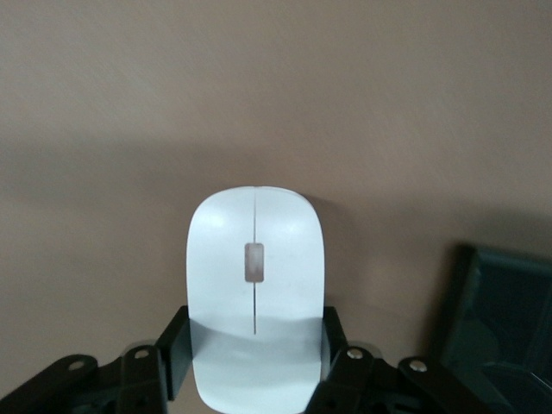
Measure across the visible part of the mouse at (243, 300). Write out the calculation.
Actual span: about 5.4 cm
Edge pixels: (187, 300), (323, 300)
Apparent span = 323 - 187 = 136 px
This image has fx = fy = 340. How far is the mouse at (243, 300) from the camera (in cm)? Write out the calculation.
Depth = focal length * actual span / apparent span = 340 * 5.4 / 136 = 13.5 cm
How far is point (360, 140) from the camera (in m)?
0.15
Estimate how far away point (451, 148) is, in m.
0.15
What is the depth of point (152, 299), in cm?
16.8
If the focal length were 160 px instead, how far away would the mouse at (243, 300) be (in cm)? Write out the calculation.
Depth = focal length * actual span / apparent span = 160 * 5.4 / 136 = 6.4 cm
